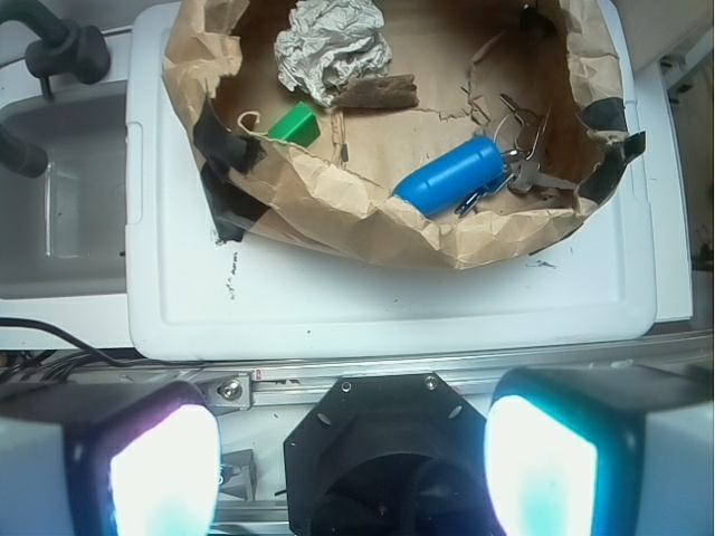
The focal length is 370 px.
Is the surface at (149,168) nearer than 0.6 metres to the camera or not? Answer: Yes.
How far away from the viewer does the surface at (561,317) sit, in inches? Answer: 10.9 inches.
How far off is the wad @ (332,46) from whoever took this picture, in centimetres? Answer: 26.4 centimetres.
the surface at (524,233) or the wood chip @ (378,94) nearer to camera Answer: The surface at (524,233).
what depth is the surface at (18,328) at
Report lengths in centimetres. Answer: 30.6 centimetres.
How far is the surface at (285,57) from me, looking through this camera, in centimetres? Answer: 26.1 centimetres.
